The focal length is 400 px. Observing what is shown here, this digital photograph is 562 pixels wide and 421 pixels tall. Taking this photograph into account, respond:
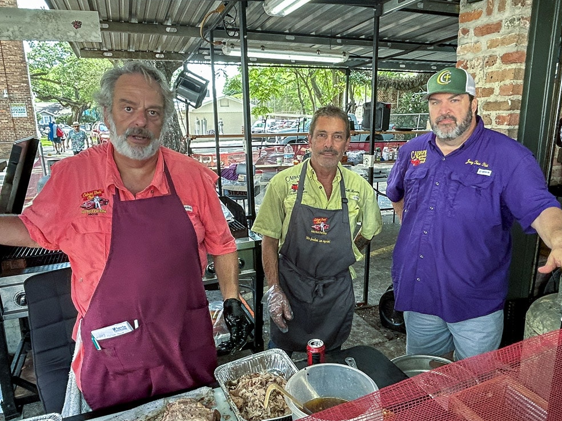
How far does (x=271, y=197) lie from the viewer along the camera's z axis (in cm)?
248

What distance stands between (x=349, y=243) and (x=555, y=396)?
5.02ft

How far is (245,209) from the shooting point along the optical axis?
7412 millimetres

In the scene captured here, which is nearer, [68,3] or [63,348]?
[63,348]

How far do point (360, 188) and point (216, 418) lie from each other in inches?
66.0

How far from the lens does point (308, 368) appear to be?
1.25 m

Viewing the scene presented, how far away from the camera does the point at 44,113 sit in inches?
1521

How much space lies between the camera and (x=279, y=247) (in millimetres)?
2631

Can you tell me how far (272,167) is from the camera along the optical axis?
327 inches

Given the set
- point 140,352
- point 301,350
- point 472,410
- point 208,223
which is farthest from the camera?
point 301,350

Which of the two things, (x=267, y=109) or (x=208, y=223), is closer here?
(x=208, y=223)

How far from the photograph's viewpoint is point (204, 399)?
1331mm

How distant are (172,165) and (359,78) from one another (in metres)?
18.7

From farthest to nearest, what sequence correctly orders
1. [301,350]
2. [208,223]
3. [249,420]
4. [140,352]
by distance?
[301,350]
[208,223]
[140,352]
[249,420]

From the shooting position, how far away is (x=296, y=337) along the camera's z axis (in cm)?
260

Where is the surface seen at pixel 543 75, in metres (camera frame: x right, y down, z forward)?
(1.83, -0.94, 2.77)

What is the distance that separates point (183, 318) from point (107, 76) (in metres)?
1.13

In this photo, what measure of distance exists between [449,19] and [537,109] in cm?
214

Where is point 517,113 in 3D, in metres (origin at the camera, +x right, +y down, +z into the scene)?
(1.67, -0.69, 2.81)

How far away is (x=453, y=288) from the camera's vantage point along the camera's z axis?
2.18 m

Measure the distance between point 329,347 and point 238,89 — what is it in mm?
30994

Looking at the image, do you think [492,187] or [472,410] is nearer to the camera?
[472,410]

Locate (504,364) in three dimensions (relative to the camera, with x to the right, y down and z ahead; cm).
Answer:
(53, 36, 93)
